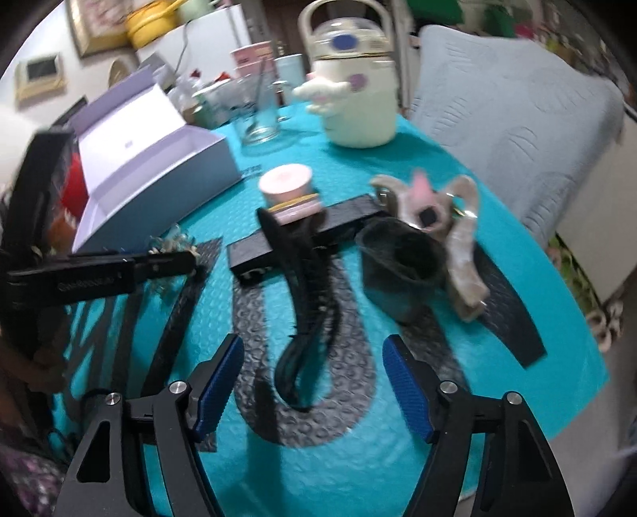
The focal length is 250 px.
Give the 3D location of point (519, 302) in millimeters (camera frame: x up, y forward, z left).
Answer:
(-20, 115, -132)

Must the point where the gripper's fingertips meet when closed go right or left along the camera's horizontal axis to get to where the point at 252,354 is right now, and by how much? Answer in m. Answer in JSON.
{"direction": "left", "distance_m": 0.038}

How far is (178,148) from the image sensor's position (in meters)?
0.363

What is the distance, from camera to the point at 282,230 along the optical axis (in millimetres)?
132

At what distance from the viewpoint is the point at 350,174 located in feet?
0.770

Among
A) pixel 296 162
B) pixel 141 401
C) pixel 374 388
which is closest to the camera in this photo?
pixel 141 401

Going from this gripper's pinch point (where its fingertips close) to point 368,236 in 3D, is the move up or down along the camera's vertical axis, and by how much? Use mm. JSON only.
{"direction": "up", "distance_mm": 55}

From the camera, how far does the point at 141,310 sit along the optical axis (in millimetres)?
177

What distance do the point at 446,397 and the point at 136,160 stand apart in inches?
19.80

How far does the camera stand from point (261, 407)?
118 millimetres

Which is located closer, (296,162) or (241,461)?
(241,461)

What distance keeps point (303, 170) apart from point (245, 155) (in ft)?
0.503

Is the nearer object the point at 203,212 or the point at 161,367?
the point at 161,367

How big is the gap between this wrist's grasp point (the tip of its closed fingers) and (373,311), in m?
0.039

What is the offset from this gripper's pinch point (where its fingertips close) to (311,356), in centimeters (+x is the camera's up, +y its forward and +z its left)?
(-1.2, 0.3, 0.3)

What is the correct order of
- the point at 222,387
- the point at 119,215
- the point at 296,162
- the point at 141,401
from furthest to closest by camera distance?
1. the point at 296,162
2. the point at 119,215
3. the point at 222,387
4. the point at 141,401

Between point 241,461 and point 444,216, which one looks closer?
point 241,461

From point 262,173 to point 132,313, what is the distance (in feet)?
0.685

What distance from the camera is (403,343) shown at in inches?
3.96

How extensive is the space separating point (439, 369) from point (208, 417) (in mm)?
111

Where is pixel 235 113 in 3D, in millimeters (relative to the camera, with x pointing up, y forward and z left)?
(230, 290, 114)

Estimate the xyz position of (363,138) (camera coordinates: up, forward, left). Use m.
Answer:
(0.152, 0.246, -0.057)

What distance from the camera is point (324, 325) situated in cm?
14.3

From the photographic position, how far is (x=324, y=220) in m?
0.171

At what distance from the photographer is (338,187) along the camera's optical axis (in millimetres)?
225

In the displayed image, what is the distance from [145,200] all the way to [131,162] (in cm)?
22.0

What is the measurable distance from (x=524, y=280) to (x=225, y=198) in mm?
289
